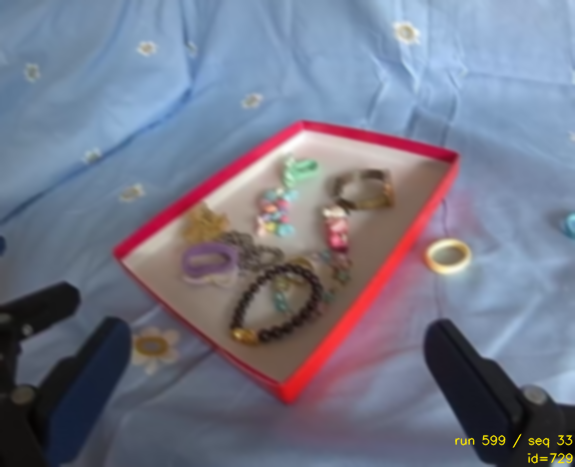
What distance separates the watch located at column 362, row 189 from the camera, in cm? 34.1
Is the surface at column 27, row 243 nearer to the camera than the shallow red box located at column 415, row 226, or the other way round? shallow red box located at column 415, row 226
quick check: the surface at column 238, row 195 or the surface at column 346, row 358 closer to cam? surface at column 346, row 358
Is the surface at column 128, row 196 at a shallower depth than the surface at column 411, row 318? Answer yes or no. no
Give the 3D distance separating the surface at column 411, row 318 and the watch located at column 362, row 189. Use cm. 16.1
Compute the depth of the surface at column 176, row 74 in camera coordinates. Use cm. 75.8
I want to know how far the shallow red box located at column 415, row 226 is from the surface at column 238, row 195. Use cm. 19.5
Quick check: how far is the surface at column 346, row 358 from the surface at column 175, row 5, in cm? 91.8
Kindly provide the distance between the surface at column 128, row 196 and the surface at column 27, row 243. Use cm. 18.7
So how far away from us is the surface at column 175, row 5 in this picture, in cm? 74.1
